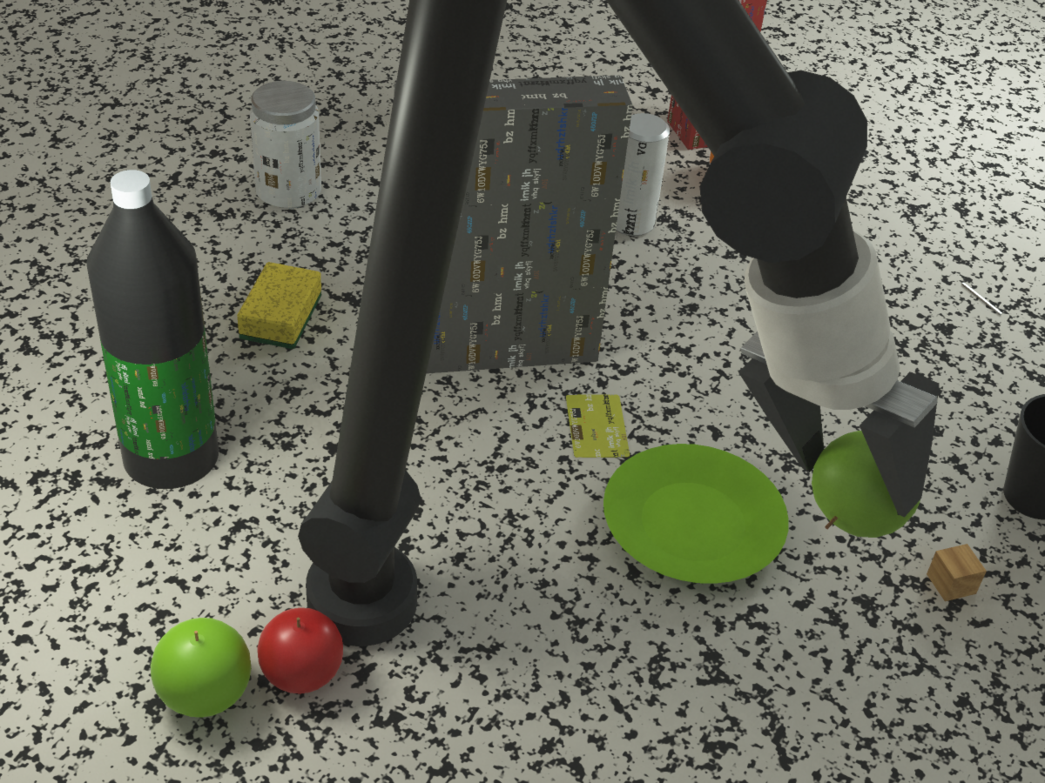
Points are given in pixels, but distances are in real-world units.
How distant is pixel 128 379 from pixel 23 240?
423mm

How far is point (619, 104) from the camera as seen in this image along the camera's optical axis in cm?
127.1

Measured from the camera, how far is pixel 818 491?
933 mm

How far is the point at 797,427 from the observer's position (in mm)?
929

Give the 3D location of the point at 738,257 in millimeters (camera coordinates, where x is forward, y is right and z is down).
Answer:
(1625, 243, -150)

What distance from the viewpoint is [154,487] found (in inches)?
52.02

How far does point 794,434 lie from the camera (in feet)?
3.049

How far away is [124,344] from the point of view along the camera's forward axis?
47.33 inches

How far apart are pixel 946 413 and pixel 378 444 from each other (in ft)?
2.195

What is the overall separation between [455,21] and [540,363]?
0.698 meters

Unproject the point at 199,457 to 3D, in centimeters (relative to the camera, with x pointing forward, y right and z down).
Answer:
(131.6, -29.3, 6.0)

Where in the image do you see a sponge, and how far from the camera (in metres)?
(279, 305), 1.466 metres

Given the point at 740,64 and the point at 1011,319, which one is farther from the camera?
the point at 1011,319

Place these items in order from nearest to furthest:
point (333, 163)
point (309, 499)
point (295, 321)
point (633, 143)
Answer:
point (309, 499) → point (295, 321) → point (633, 143) → point (333, 163)

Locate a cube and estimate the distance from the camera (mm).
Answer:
[956, 572], 1268 mm

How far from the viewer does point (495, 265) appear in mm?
1373

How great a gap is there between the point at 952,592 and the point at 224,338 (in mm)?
747

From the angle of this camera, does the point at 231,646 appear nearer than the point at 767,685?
Yes

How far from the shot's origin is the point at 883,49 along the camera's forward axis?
198.2 centimetres
